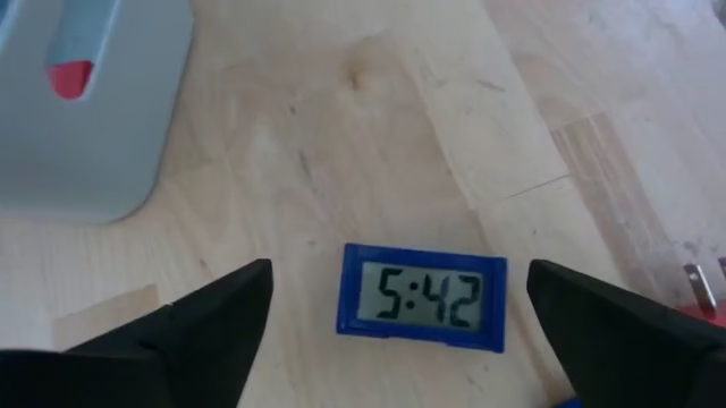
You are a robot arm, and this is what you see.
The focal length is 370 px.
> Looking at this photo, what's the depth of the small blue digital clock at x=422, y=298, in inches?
Looks like 5.5 inches.
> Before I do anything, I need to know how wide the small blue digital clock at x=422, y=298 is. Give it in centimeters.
Looks like 3.3 centimeters.
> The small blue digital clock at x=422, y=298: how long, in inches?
2.4 inches.
